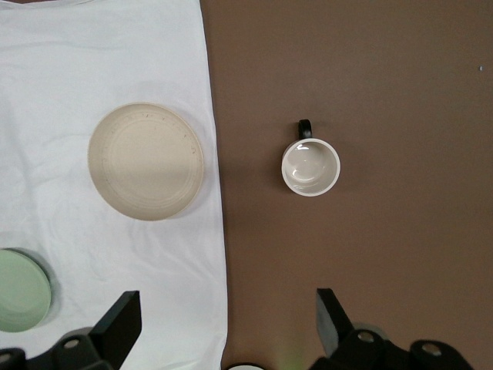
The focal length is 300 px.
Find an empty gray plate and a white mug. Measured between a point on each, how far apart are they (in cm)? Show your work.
Empty gray plate: at (147, 161), depth ≈ 57.8 cm
White mug: at (310, 166), depth ≈ 56.7 cm
Offset across the image ≈ 31.4 cm
Depth offset = 57.8 - 56.7 = 1.1 cm
Distance = sqrt(offset across the image^2 + depth offset^2) = sqrt(31.4^2 + 1.1^2) = 31.4 cm
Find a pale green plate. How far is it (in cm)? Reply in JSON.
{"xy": [18, 288], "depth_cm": 65.7}
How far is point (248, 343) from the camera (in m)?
0.658
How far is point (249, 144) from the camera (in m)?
0.569
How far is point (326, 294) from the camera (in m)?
0.138
